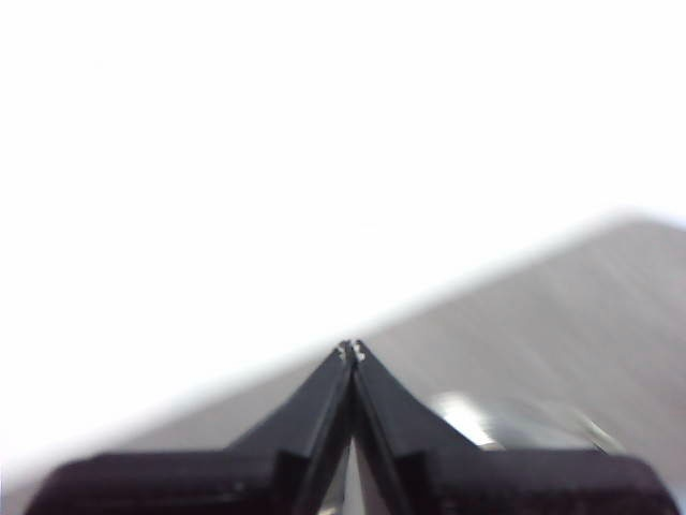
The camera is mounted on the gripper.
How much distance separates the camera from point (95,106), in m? The distance between the lens and point (95,106) is 0.602m.
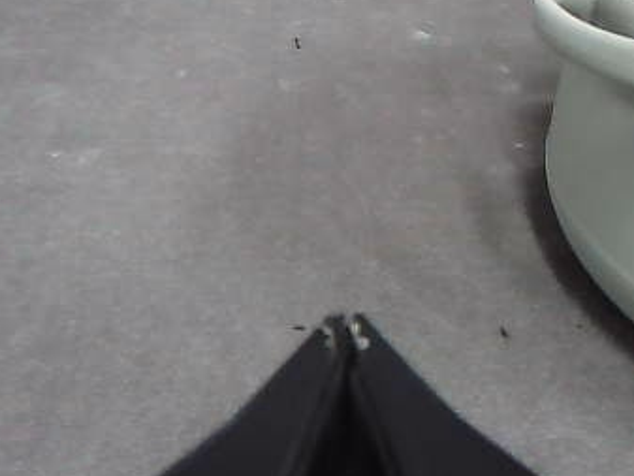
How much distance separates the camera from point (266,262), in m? The distance between the lens and point (266,262) is 0.339m.
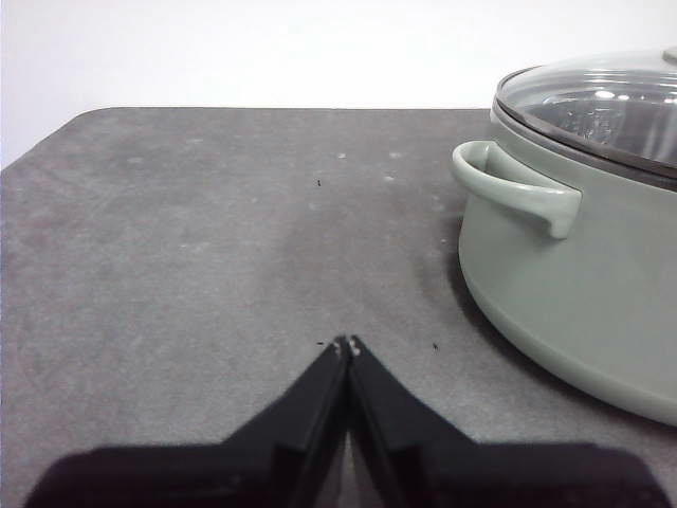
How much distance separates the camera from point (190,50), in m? The distance between the lens and point (190,50) is 0.708m.
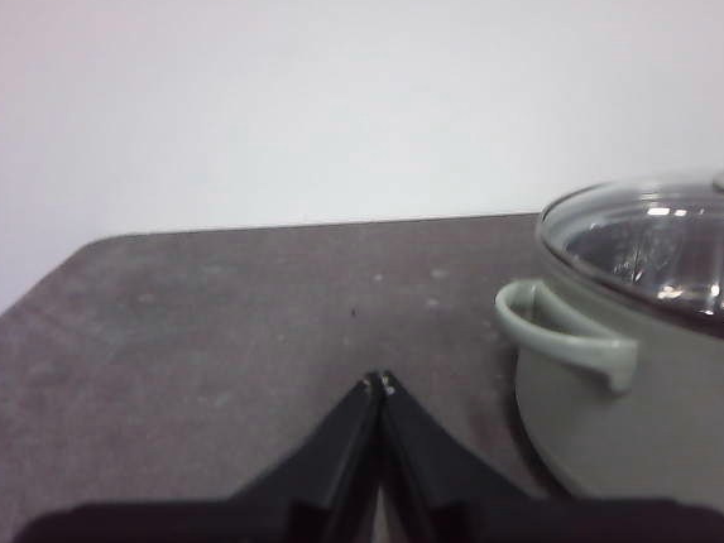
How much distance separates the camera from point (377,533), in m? The distance between the lens and point (377,533) is 0.301m.
